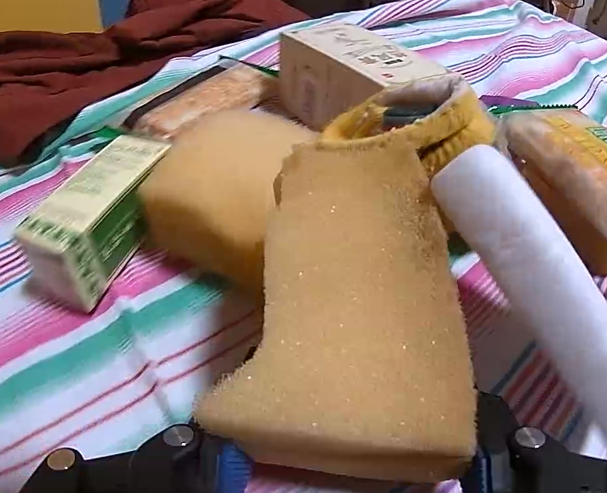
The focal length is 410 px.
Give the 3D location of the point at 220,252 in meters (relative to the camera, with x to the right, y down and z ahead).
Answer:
(-0.029, 0.002, 0.140)

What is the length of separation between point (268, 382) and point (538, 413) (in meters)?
0.094

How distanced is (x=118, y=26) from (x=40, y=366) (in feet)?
0.892

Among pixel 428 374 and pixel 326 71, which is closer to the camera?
pixel 428 374

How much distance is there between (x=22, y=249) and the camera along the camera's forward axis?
0.124 meters

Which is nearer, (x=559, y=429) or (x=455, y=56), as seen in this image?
(x=559, y=429)

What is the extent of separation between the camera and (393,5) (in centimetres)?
36.2

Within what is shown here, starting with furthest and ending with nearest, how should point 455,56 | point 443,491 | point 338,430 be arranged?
point 455,56
point 443,491
point 338,430

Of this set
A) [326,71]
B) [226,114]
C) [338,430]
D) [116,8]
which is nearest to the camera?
[338,430]

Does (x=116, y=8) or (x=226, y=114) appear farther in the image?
(x=116, y=8)

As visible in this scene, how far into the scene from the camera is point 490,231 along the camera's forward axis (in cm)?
9.3

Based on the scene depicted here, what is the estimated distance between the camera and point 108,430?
0.359 ft

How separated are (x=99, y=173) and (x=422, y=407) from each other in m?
0.139

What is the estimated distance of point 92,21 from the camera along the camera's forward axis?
0.635 meters

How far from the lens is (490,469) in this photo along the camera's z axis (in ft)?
0.219

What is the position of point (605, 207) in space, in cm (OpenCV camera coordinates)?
(10.0, -1.4, 11.0)

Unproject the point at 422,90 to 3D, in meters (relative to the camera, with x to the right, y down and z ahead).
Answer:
(0.045, -0.061, 0.146)

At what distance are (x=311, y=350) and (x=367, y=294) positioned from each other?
0.017 meters

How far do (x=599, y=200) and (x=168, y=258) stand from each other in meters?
0.163

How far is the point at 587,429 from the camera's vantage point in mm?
105

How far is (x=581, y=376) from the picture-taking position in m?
0.082

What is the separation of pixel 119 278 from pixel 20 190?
0.345 feet

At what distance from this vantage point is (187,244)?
5.73 inches
